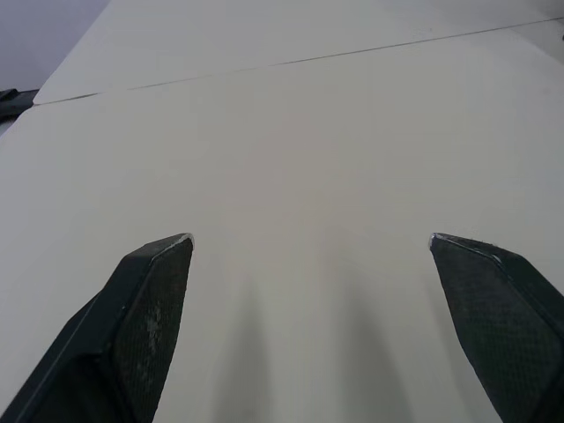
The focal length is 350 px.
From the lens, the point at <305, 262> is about 16.0 cm away.
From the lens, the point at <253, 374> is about 13.0 cm away.
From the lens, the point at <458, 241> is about 8.7 cm away.
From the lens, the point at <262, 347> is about 13.6 cm away.
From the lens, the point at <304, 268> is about 15.8 cm away.
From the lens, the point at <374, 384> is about 12.0 cm away.
